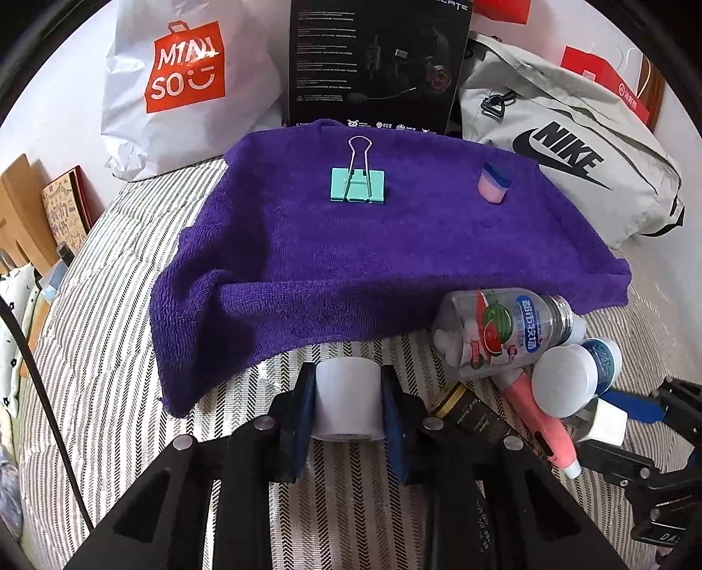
Relative to pixel (413, 301), pixel (194, 178) is further back by 115 millimetres.
The actual distance between pixel (413, 301) and pixel (476, 421) is close to 64 millimetres.
From pixel (368, 486) to pixel (335, 459) it is 19 millimetres.
The segment joining pixel (563, 392) and pixel (194, 178) has a length of 347 millimetres.
For pixel (411, 258) versus pixel (476, 421), closer to the camera is pixel (476, 421).
In this image, the depth of pixel (368, 486) is roughly 96 millimetres.
The distance between the lens and pixel (563, 392) is 92 millimetres.
Seen from the camera, pixel (335, 459) lies at a depth of 103 millimetres.
